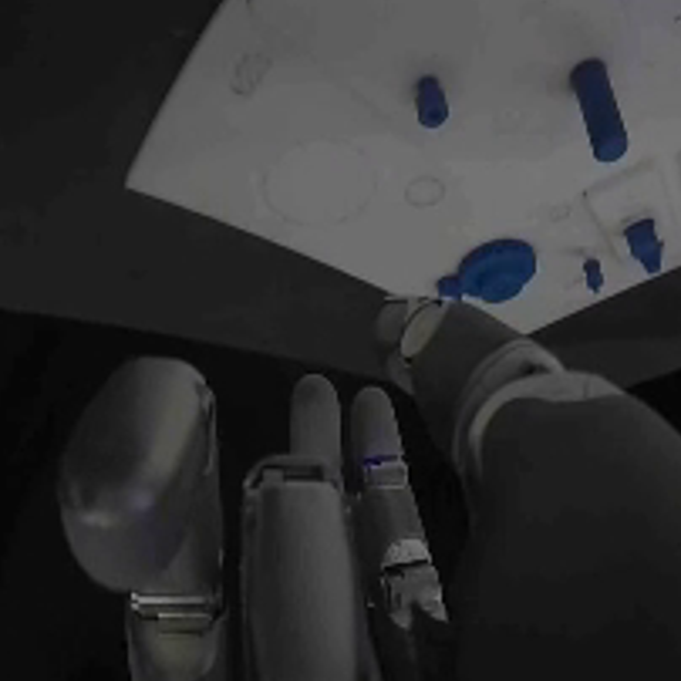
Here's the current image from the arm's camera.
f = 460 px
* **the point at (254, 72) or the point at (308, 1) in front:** the point at (308, 1)
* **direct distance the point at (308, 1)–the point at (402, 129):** 7.6 cm
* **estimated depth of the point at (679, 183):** 25.1 cm
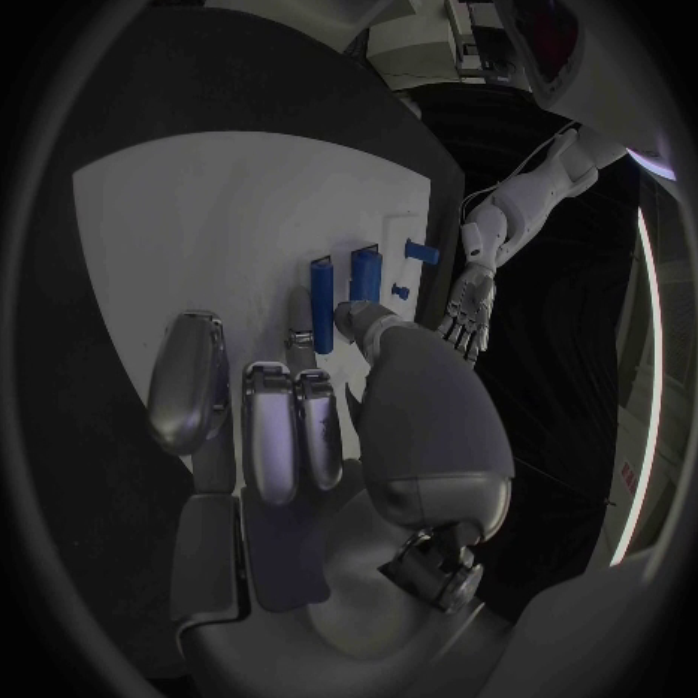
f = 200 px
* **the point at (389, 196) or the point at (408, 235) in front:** the point at (389, 196)
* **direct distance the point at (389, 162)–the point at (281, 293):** 16.7 cm
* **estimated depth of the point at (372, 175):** 16.7 cm
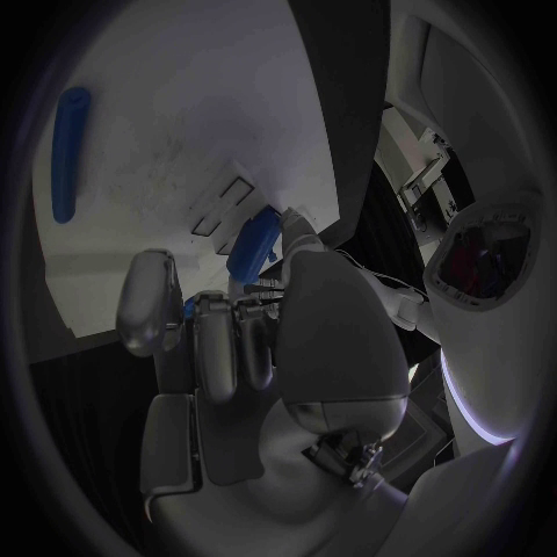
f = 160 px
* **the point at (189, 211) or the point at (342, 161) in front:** the point at (189, 211)
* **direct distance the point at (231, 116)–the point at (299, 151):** 6.6 cm
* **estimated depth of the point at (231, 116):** 6.7 cm
